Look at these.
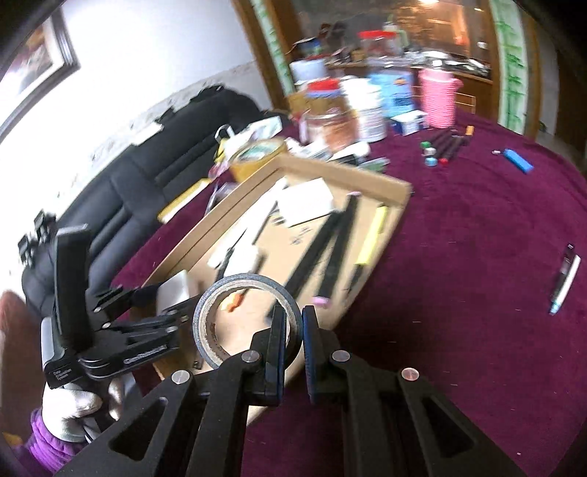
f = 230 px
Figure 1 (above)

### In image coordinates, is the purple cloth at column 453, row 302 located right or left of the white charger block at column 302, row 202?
right

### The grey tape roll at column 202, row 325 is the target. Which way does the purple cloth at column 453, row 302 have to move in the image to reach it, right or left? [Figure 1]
left

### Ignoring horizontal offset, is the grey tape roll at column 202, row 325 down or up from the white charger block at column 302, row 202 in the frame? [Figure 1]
down

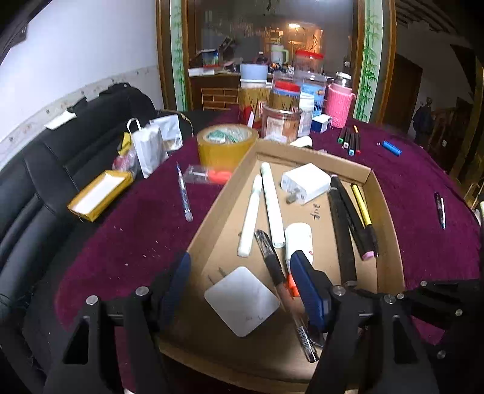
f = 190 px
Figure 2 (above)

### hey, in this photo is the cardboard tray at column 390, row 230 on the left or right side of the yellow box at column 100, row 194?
right

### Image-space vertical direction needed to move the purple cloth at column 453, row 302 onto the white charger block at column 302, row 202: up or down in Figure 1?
up

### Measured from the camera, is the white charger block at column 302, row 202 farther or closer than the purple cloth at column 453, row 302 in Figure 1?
farther

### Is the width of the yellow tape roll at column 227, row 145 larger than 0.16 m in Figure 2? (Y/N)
N

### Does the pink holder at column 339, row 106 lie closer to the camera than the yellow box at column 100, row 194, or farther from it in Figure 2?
closer

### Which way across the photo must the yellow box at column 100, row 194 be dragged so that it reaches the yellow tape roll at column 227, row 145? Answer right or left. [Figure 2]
right

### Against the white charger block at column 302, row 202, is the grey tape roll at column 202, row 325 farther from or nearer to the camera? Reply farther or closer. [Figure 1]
closer

